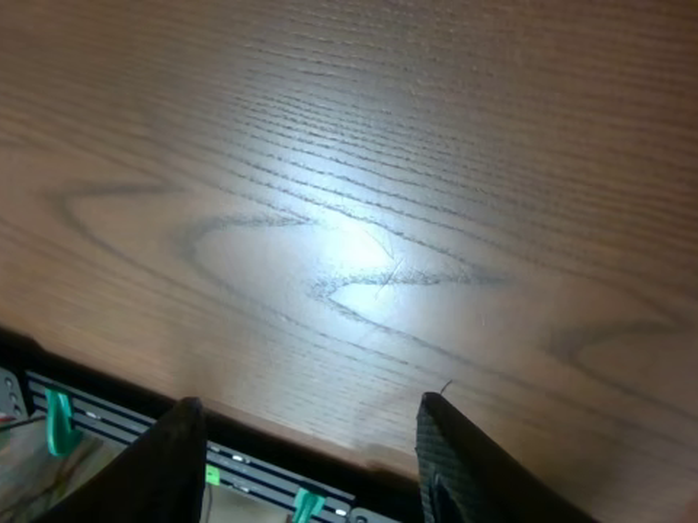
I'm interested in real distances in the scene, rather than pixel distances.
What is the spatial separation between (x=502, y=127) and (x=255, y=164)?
12.9cm

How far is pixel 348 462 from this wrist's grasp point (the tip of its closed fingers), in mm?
303

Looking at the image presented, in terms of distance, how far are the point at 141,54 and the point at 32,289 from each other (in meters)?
0.233

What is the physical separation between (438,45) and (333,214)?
0.327ft

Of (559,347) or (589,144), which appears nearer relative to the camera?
(589,144)

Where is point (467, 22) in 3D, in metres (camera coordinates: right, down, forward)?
(0.050, -0.102, 0.204)

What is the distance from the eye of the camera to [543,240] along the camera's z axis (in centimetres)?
24.5

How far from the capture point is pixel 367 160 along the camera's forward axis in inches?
9.63

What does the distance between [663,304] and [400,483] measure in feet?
0.739

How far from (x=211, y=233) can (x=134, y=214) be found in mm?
56

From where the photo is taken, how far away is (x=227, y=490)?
1.339ft

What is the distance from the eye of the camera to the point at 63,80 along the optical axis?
0.261 m

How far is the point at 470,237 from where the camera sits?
0.253 meters

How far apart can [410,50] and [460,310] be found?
0.143 meters

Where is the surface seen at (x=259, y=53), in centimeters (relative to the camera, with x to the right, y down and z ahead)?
(-4.4, -10.3, 22.9)

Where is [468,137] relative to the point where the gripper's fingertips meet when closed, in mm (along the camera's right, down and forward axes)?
(65, -93, 133)

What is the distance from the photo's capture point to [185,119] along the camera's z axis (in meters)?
0.256

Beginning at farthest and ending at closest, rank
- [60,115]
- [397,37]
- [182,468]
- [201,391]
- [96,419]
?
[96,419]
[201,391]
[60,115]
[397,37]
[182,468]

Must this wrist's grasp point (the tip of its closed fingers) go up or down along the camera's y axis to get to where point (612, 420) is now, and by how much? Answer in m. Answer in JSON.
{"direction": "down", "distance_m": 0.059}

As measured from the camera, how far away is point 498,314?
27.3 cm

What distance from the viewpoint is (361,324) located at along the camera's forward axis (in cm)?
29.9

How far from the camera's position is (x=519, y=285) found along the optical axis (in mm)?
261

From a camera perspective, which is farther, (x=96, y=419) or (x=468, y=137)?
(x=96, y=419)

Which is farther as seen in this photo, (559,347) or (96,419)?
(96,419)

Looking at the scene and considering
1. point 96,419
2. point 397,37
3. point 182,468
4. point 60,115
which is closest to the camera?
point 182,468

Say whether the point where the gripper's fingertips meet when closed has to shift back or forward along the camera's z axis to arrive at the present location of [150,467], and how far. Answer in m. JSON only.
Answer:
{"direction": "back", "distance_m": 0.029}

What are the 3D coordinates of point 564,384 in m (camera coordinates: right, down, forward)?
(0.125, 0.072, 0.286)
